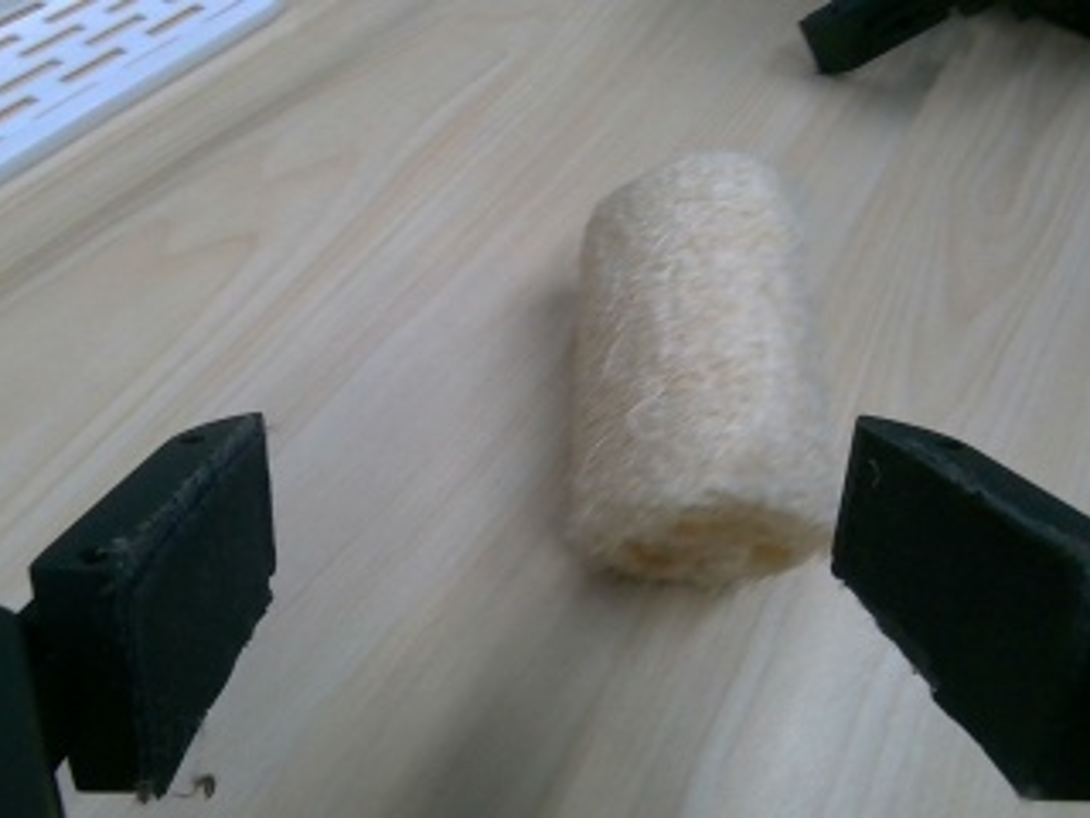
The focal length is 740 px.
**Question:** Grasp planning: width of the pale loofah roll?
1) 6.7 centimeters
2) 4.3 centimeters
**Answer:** 2)

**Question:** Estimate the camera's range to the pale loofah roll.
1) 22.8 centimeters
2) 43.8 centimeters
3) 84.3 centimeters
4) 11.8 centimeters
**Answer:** 4)

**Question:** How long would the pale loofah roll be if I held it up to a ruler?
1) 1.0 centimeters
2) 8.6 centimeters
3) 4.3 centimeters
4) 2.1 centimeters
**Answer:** 2)

